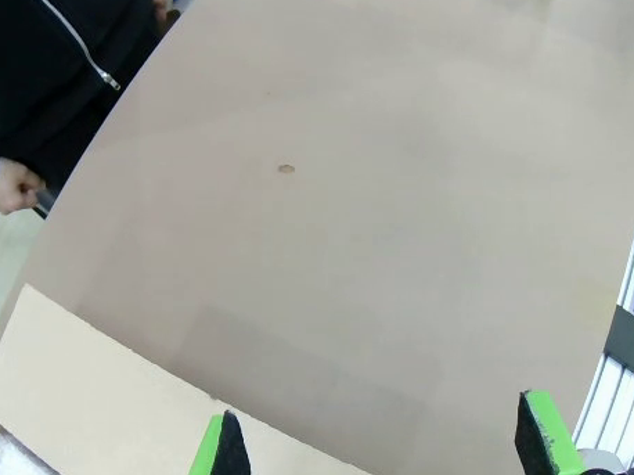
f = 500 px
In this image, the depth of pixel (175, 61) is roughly 58.1 centimetres.
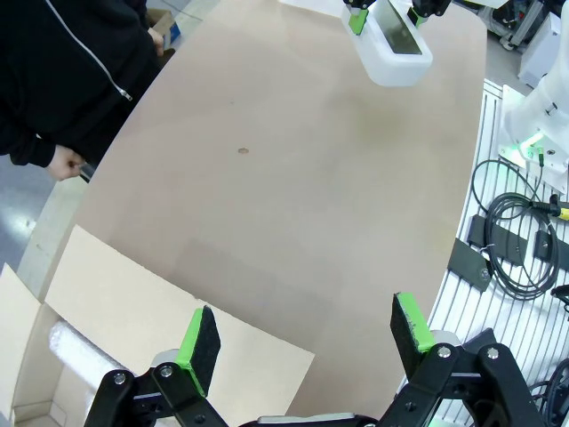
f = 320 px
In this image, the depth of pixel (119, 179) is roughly 50.1 centimetres.
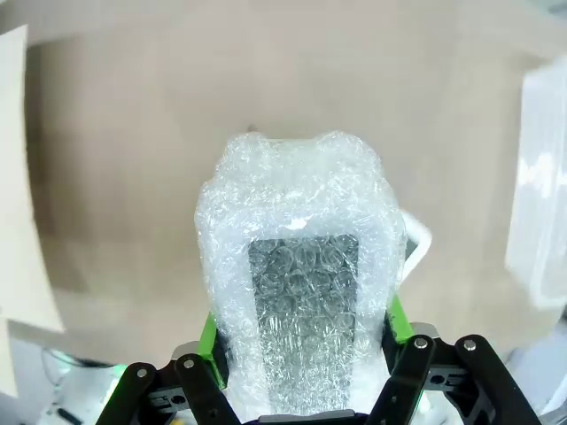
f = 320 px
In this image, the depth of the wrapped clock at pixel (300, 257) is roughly 10.7 centimetres.
